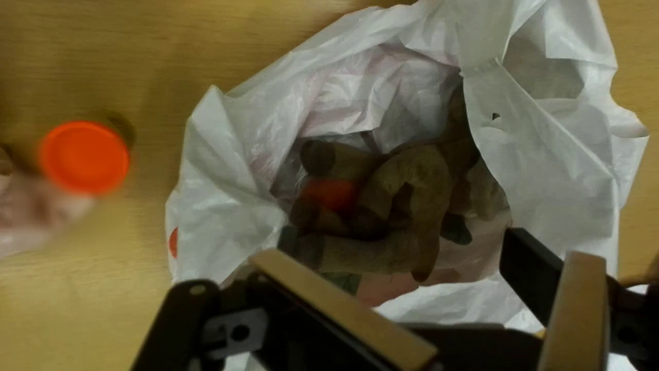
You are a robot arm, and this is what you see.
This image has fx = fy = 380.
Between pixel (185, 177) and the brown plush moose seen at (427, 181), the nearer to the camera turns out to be pixel (185, 177).
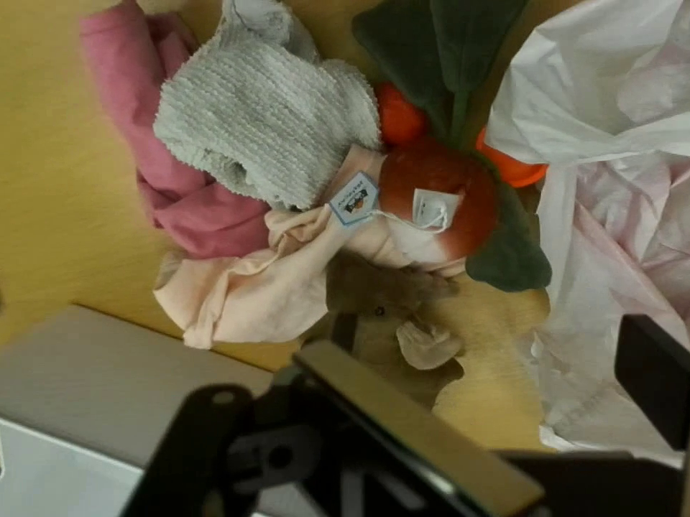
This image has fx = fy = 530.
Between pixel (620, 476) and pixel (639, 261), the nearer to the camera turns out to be pixel (620, 476).
